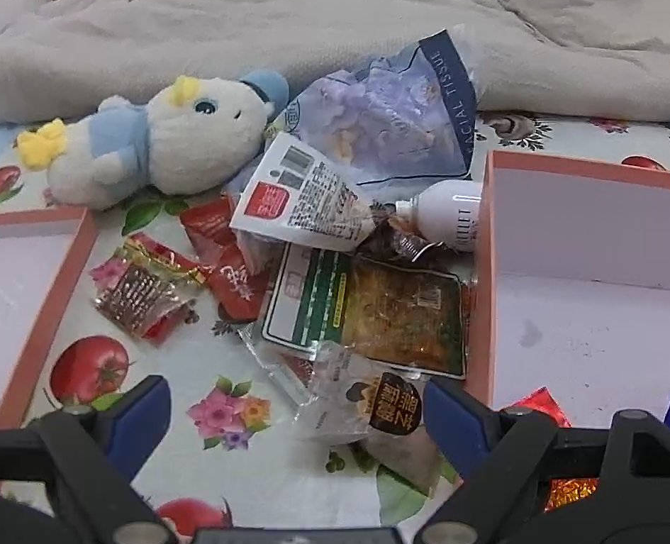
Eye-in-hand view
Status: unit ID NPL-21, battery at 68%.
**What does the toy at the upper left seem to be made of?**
It seems to be made of soft, fluffy plush fabric.

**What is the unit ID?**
The unit ID is NPL-21.

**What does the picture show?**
It shows a gripper's view of snack packets, a tissue pack, a bottle and a plush toy lying between two open boxes on a patterned cloth.

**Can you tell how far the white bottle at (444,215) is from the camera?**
41 cm

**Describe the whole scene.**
Assorted packaged snacks, a tissue pack, a white bottle and a plush toy are piled on a cloth printed with fruit and flowers. An open box with pinkish edges sits on each side, and the one on the right has a shiny red wrapper in it. Dark gripper jaws with blue pads show at the bottom, and a pale grey fabric lies along the back.

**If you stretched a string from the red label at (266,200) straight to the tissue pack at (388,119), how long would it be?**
15 cm

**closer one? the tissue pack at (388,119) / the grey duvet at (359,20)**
The tissue pack

